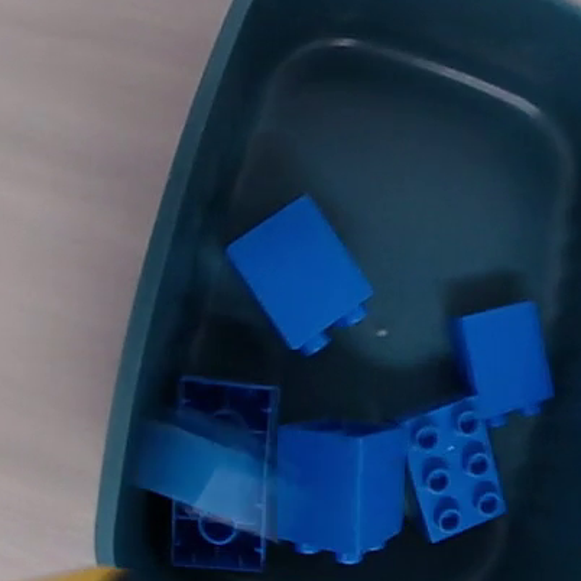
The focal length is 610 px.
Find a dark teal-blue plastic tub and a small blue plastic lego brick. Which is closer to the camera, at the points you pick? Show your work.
Dark teal-blue plastic tub: at (481, 138), depth ≈ 23.7 cm
Small blue plastic lego brick: at (292, 260), depth ≈ 18.7 cm
Comparison: 18.7 < 23.7
Closer to the camera: small blue plastic lego brick
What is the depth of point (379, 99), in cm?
22.7
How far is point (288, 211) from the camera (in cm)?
18.7
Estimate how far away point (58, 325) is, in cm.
20.1
